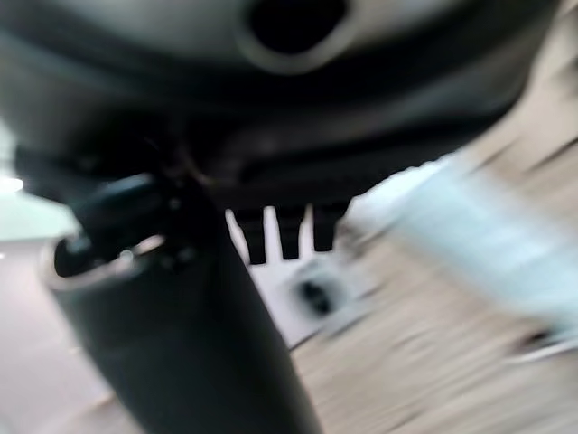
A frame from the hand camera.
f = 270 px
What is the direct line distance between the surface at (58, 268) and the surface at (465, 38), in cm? About 9.9 cm apart.
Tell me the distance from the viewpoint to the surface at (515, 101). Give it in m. It's 0.067 m away.
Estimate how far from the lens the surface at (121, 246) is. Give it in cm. Maybe 6.2 cm.
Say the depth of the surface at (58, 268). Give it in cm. The surface at (58, 268) sits about 6.4 cm away.
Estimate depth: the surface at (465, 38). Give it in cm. The depth is 5.1 cm.
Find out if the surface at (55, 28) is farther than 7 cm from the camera No
